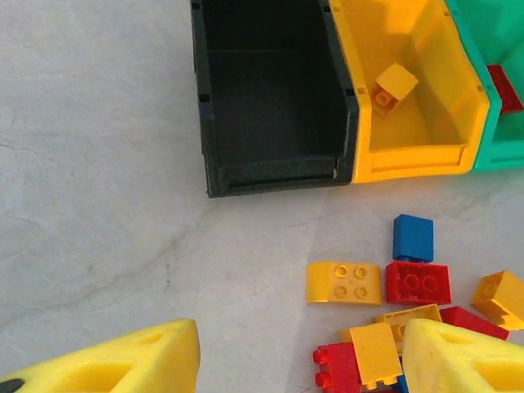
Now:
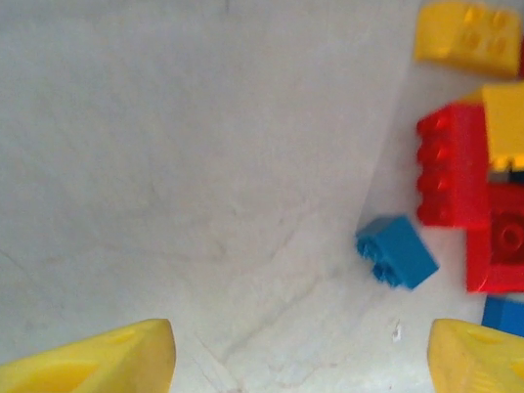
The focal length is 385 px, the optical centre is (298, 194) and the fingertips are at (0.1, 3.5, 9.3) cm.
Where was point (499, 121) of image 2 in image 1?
[364, 354]
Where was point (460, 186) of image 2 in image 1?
out of view
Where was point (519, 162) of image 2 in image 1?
[386, 381]
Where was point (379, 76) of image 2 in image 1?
[282, 319]
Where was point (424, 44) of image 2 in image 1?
[311, 294]
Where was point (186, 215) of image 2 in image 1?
out of view
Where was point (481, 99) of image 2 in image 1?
[350, 338]
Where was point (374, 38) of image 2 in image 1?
[276, 291]
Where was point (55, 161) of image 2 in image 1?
out of view
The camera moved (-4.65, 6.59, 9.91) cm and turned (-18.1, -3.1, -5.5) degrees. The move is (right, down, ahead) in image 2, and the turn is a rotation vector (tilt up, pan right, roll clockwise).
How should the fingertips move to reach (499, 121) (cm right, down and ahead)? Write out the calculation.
Same point in image 1: (364, 354)
Lens distortion: small
Corrected for the turn = (364, 354) rotated by (18.1, 3.1, 5.5) degrees = (371, 231)
Parallax in x = 371 - 499 = -128 px
Pixels from centre = 371 - 298 = 73 px
Depth = (focal length * move right - pixels from centre * move ahead) / parallax = (385 * (-4.65) - 73 * 9.91) / (-128) = (-1790.25 - 723.43) / (-128) = -2513.68 / (-128) = 19.6 cm
Right of the camera = (x - centre x) * depth / focal length = (499 - 298) * 19.6 / 385 = 10.2 cm
Down from the camera = (y - centre y) * depth / focal length = (121 - 194) * 19.6 / 385 = -3.7 cm
From the fingertips = (right, down, depth) - fingertips = (10.2, -3.7, 19.6) - (0.1, 3.5, 9.3) = (10.1, -7.2, 10.3) cm
Between the fingers? no
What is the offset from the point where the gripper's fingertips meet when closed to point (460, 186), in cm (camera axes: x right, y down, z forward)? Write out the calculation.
Same point in image 1: out of view, so can't triangulate
Estimated depth ≈ 18.9 cm
Right of the camera = (x - centre x) * depth / focal length = (460 - 298) * 18.9 / 385 = 8.0 cm
Down from the camera = (y - centre y) * depth / focal length = (186 - 194) * 18.9 / 385 = -0.4 cm
From the fingertips = (right, down, depth) - fingertips = (8.0, -0.4, 18.9) - (0.1, 3.5, 9.3) = (7.9, -3.9, 9.6) cm
Between the fingers? no
